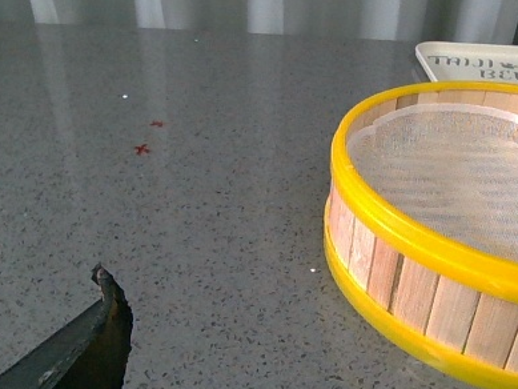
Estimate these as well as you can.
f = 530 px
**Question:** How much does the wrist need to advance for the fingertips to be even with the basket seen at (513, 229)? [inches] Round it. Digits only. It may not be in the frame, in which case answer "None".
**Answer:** 6

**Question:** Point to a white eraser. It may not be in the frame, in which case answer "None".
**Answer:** None

